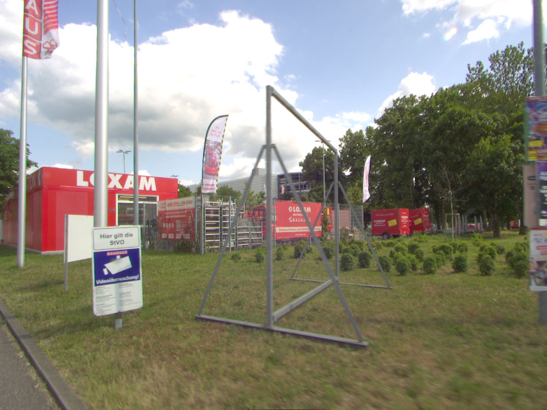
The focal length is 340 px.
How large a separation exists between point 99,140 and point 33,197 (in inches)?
541

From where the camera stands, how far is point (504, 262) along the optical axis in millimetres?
10279

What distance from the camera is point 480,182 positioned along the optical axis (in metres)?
29.5

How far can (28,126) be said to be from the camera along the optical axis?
451 inches

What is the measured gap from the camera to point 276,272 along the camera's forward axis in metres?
10.4

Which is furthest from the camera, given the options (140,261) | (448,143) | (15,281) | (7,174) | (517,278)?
(448,143)

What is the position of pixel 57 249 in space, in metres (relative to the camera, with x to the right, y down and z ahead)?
(-9.20, 1.85, 14.64)

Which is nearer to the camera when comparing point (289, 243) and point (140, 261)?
point (140, 261)

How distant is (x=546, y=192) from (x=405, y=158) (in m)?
51.3

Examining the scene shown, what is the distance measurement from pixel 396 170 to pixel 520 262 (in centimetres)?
5154

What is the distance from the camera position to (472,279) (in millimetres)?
7611

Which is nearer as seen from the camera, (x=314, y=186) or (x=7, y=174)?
(x=7, y=174)

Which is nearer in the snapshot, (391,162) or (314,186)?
(391,162)

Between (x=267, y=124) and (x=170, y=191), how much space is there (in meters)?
15.0

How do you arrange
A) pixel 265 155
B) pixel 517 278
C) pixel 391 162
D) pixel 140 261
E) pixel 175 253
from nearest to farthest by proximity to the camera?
pixel 265 155 → pixel 140 261 → pixel 517 278 → pixel 175 253 → pixel 391 162

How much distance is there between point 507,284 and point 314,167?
216 ft

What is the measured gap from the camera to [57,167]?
1481cm

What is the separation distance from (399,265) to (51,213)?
14099 mm

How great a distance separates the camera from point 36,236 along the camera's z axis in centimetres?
1546

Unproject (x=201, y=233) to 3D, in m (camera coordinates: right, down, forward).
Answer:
(-2.76, 1.06, 13.07)

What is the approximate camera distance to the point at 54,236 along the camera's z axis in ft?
48.0

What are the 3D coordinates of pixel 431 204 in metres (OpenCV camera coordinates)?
(26.01, -0.14, 54.26)

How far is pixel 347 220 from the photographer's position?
21.8 m
